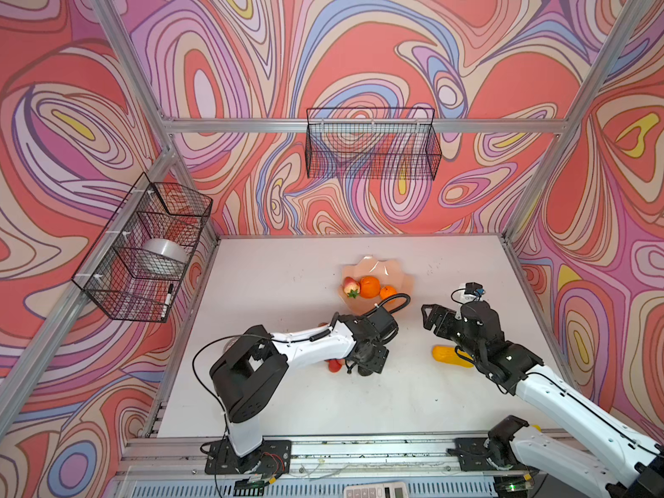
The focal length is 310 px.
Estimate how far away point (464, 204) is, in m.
1.18
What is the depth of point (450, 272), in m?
1.13
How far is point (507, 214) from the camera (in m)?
1.23
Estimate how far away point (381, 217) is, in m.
1.22
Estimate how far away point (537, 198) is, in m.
1.11
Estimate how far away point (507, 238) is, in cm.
127.4
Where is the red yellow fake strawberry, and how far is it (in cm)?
(350, 287), 99.0 cm
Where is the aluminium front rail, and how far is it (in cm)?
(398, 456), 76.0 cm
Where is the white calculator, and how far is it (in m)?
(372, 490), 0.687 m
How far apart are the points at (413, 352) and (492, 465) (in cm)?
32.3
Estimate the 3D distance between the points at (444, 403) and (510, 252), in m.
0.72
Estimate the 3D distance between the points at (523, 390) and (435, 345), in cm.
39.6
